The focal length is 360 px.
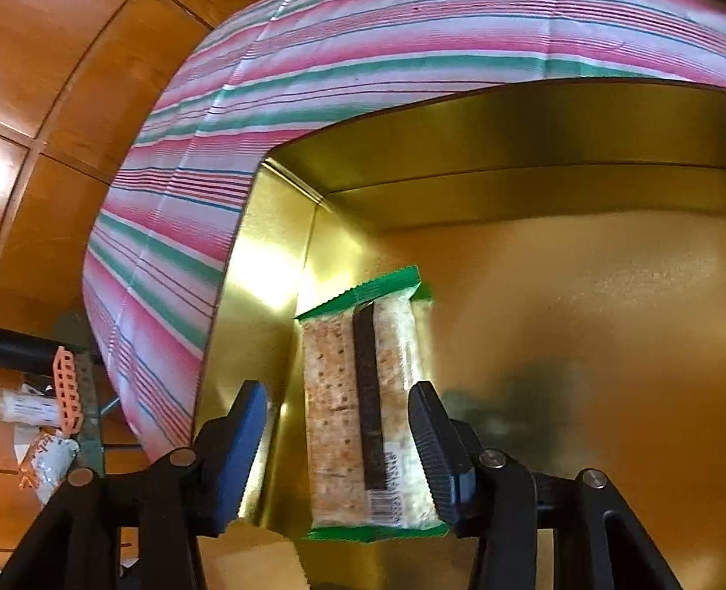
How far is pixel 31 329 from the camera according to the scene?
482mm

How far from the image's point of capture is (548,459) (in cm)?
11.9

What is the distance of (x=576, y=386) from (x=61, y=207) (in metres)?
0.763

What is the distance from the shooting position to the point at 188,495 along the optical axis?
6.3 cm

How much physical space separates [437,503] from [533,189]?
137 mm

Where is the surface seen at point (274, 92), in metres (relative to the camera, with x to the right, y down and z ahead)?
(-0.077, -0.182, 0.277)

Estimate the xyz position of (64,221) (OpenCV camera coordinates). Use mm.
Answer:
(-559, -140, 492)

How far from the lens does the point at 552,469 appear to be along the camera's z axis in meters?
0.117

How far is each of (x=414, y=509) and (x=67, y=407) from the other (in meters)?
0.474

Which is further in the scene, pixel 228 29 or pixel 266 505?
pixel 228 29

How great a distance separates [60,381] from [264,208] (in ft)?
1.518

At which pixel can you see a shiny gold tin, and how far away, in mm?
(541, 166), 146 mm

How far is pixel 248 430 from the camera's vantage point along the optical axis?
91 millimetres

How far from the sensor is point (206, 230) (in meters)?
0.267

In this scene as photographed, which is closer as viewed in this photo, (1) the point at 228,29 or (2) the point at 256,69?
(2) the point at 256,69

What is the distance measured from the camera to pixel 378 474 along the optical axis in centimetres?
12.2

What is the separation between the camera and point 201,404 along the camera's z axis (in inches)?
5.82

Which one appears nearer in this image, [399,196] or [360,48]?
[399,196]
